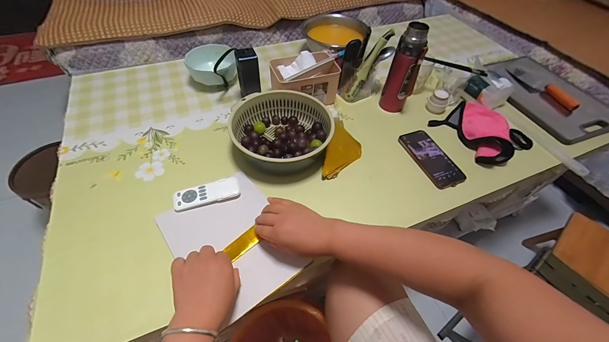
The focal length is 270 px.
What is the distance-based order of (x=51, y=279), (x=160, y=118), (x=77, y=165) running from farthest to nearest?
(x=160, y=118) → (x=77, y=165) → (x=51, y=279)

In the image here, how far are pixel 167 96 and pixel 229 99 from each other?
0.567 ft

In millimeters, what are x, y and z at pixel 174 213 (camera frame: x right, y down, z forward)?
(-244, 79, 511)

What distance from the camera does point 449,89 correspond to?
31.02 inches

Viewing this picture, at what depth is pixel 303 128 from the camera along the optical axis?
2.182 feet

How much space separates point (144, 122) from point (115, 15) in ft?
2.930

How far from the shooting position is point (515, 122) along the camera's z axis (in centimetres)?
74.5

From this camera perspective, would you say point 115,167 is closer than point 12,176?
Yes

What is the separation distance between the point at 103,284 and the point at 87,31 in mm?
1169

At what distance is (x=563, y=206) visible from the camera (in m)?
1.194

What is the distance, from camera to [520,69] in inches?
38.11

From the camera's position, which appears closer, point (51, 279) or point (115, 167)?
point (51, 279)

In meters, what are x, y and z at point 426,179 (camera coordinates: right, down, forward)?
(0.274, 0.019, 0.612)

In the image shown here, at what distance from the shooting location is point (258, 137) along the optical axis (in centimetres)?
63.4

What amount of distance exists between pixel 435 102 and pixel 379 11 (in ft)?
3.443

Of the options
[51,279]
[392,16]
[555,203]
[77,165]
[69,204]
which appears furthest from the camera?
[392,16]

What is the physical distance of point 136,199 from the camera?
1.802 ft

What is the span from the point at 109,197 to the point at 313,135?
443mm

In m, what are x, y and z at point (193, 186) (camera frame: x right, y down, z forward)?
(-0.224, 0.032, 0.551)

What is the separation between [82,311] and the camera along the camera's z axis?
427mm

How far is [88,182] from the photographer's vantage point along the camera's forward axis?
565 millimetres

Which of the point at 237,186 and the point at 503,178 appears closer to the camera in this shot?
the point at 237,186

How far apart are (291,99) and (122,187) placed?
417 mm
